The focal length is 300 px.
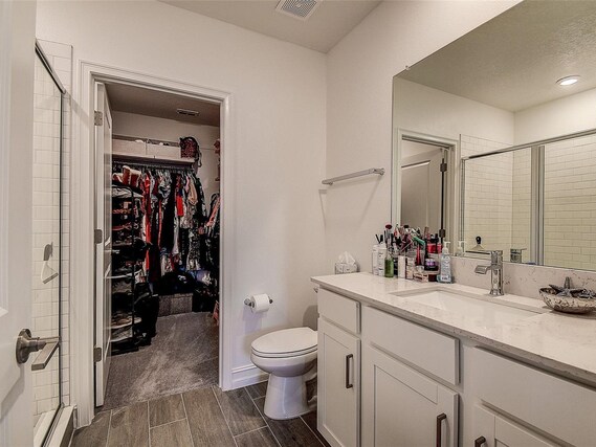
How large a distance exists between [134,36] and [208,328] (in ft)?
8.85

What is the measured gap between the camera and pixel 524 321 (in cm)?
91

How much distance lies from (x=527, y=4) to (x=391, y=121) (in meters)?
0.81

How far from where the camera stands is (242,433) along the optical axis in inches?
66.2

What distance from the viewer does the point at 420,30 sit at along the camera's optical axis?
1.67m

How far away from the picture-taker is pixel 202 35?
2116 mm

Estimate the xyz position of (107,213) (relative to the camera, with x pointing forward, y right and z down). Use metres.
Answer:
(2.18, -1.36, -0.08)

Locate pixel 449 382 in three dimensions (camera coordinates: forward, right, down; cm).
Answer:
(91, 48, 50)

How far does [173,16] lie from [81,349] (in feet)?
7.17

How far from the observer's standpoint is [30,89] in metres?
0.71

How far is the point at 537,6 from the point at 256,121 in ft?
5.58

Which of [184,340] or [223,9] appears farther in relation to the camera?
[184,340]

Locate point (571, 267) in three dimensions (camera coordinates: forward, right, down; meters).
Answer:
(1.09, 1.05, 0.17)

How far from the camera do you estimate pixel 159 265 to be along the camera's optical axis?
3.59 meters

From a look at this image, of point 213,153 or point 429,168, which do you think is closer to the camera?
point 429,168

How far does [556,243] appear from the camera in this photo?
1143mm

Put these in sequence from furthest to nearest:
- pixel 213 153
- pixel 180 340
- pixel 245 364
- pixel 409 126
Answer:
pixel 213 153 > pixel 180 340 > pixel 245 364 > pixel 409 126

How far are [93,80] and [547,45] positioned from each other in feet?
7.79

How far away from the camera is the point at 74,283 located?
1.77m

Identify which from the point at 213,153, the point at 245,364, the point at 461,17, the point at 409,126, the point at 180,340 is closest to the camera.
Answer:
the point at 461,17

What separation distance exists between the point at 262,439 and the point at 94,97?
223cm

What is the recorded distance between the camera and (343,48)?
233cm

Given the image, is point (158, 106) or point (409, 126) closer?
point (409, 126)
